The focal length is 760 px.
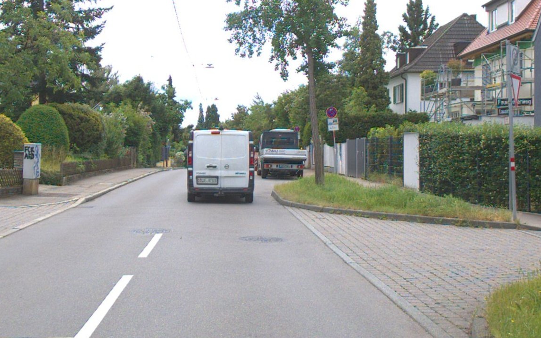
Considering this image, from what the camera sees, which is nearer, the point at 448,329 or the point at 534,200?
the point at 448,329

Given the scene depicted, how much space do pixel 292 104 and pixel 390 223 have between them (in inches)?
1663

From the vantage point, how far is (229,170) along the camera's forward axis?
66.0ft

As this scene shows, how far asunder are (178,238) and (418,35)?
61.4m

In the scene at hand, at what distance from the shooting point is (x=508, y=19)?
1738 inches

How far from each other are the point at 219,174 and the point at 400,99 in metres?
42.8

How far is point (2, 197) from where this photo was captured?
67.2 ft

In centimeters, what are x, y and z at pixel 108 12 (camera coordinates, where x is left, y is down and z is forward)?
(1059, -975, 4946)

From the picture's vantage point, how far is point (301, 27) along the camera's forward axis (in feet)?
67.4

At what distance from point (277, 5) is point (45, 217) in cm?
900

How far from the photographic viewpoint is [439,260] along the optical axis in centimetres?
1077

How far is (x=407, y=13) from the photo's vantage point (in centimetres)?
7145

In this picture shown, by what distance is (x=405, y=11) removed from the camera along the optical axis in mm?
71001

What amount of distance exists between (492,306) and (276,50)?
16.6 m

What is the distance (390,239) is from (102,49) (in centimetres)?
3716

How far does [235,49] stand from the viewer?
22.5 meters

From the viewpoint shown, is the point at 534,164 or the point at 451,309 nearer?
the point at 451,309

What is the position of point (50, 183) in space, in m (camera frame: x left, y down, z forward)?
(7.94, 0.49, 27.29)

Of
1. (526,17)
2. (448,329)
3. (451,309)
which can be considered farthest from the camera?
(526,17)

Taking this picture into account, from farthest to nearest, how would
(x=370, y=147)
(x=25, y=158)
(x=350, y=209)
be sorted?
1. (x=370, y=147)
2. (x=25, y=158)
3. (x=350, y=209)

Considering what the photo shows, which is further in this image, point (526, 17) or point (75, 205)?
point (526, 17)

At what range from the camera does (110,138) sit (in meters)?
41.9

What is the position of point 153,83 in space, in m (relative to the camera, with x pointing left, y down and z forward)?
(10.10, -7.03, 65.35)
